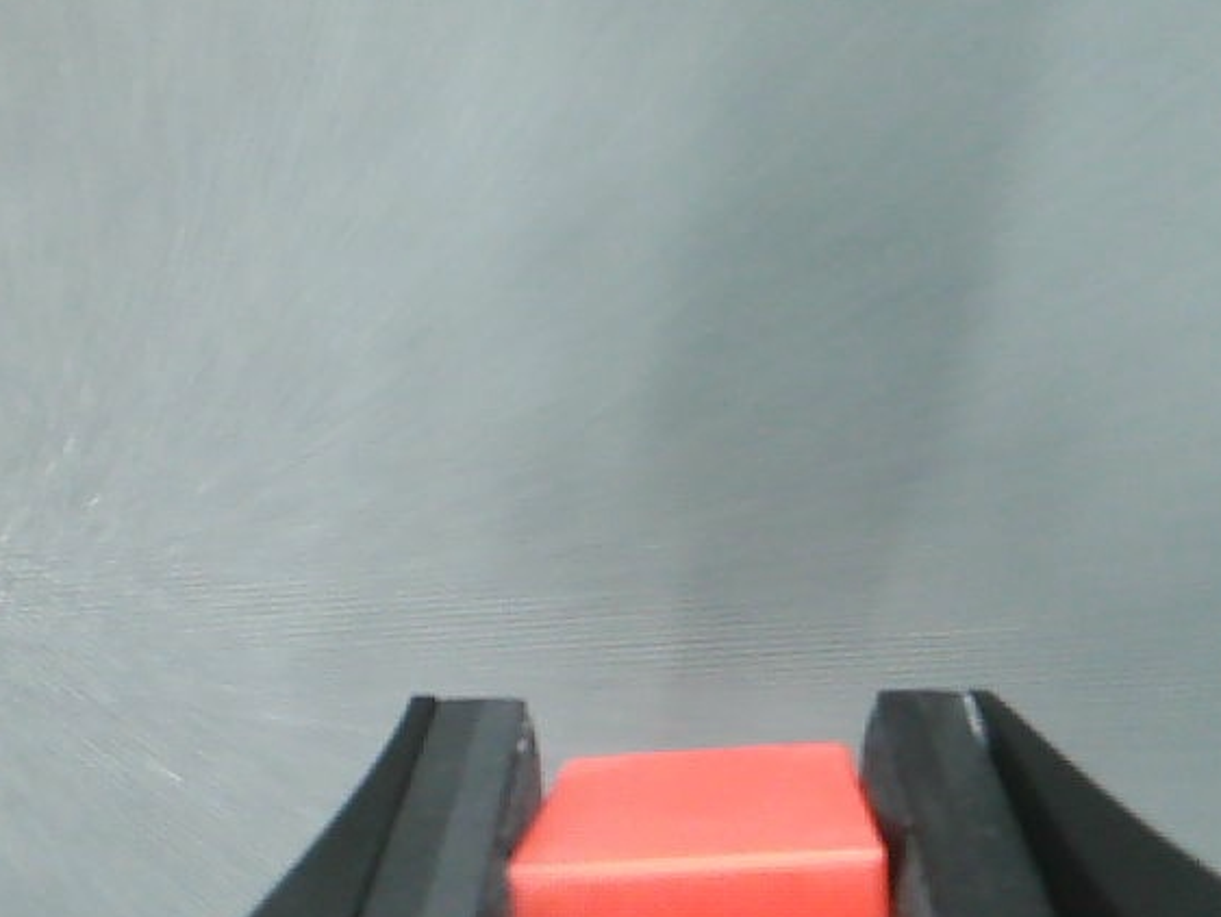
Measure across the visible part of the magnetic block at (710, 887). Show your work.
Real size ~ 3.0 cm
Edge pixels: (511, 887), (885, 887)
Apparent size = 885 - 511 = 374 px
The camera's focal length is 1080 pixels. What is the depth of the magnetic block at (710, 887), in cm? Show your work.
Distance from the camera = focal length * real size / apparent size = 1080 * 3.0 / 374 = 8.7 cm
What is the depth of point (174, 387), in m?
0.22
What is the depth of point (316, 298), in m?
0.22
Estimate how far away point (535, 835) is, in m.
0.10
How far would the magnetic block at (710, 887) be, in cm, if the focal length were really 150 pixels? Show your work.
Distance from the camera = focal length * real size / apparent size = 150 * 3.0 / 374 = 1.2 cm
